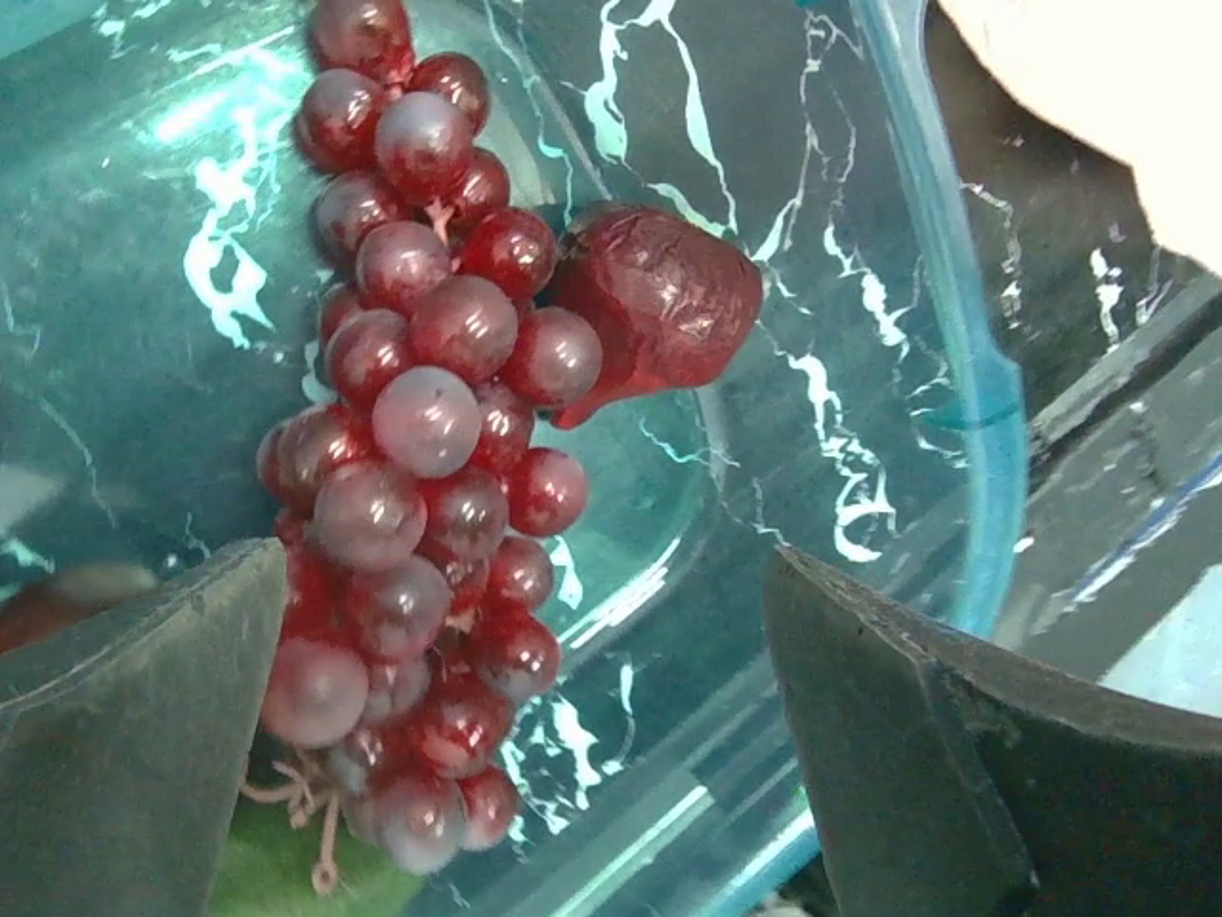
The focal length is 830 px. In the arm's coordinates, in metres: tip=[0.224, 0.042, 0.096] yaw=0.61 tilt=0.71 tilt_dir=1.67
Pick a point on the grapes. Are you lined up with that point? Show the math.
Grapes: at (417, 478)
Going straight down, the gripper lands at: (487, 533)
Gap right in the image ≈ -0.014 m
Gap up in the image ≈ 0.013 m
Image right, in the arm's axes = (cos(yaw), sin(yaw)) = (cos(0.61), sin(0.61)) = (0.820, 0.573)
Image up, in the arm's axes = (-sin(yaw), cos(yaw)) = (-0.573, 0.820)
Move = gap right * image right + gap up * image up = -0.014 * (0.820, 0.573) + 0.013 * (-0.573, 0.820) = (-0.019, 0.003) m
Goal = tip + move = (0.224, 0.042) + (-0.019, 0.003) = (0.205, 0.045) m
Length of the move = sqrt((-0.019)^2 + 0.003^2) = 0.019 m
Lined up (within 0.02 m)? 0.019 < 0.02, so yes
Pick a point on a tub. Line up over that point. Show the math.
Tub: at (961, 383)
Going straight down, the gripper lands at: (487, 533)
Gap right in the image ≈ 0.105 m
Gap up in the image ≈ 0.027 m
Image right, in the arm's axes = (cos(yaw), sin(yaw)) = (cos(0.61), sin(0.61)) = (0.820, 0.573)
Image up, in the arm's axes = (-sin(yaw), cos(yaw)) = (-0.573, 0.820)
Move = gap right * image right + gap up * image up = 0.105 * (0.820, 0.573) + 0.027 * (-0.573, 0.820) = (0.071, 0.082) m
Goal = tip + move = (0.224, 0.042) + (0.071, 0.082) = (0.295, 0.124) m
Length of the move = sqrt(0.071^2 + 0.082^2) = 0.108 m
Lined up before the move (within 0.02 m)? 0.108 >= 0.02, so no
